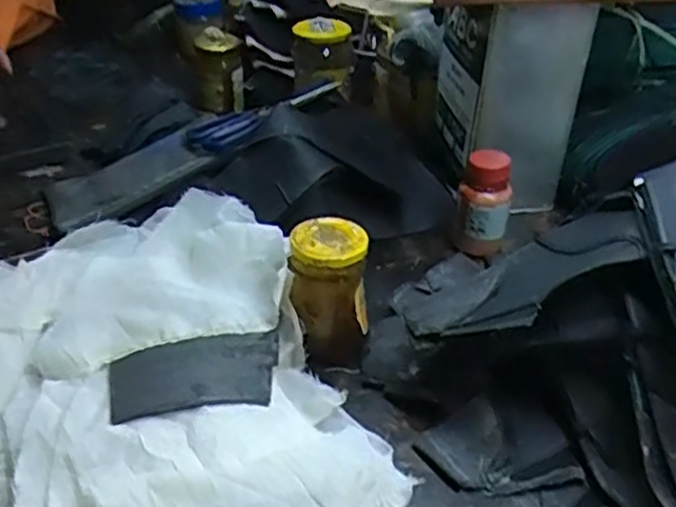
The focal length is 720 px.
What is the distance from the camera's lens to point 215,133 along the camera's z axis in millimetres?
750

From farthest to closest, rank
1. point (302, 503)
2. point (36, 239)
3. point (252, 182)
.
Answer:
1. point (36, 239)
2. point (252, 182)
3. point (302, 503)

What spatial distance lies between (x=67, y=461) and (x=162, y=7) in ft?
2.812

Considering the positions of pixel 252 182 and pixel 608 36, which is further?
pixel 608 36

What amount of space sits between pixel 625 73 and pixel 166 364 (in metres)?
0.696

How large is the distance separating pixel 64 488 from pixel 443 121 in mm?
539

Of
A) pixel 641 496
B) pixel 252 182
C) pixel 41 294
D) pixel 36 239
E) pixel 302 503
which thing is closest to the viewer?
pixel 302 503

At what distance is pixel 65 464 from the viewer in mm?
440

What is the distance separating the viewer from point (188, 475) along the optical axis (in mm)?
417

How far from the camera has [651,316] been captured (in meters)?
0.455

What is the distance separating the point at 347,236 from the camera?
551mm

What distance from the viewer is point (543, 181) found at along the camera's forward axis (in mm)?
750

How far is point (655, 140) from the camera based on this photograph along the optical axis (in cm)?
72.5

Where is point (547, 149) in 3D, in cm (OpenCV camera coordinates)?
(21.2, -10.5, 72.9)

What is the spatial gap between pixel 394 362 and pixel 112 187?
0.363 m

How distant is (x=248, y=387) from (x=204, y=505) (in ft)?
0.316

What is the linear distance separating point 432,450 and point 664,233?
20.9 cm

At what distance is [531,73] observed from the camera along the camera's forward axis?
0.677 m

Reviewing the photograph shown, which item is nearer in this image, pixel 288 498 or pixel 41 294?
pixel 288 498

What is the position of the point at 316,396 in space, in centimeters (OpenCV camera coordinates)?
(-1.6, 10.6, 53.4)

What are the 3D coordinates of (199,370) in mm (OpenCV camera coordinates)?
(-94, 80, 491)

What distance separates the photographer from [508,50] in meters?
0.662

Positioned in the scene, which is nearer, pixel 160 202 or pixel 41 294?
pixel 41 294
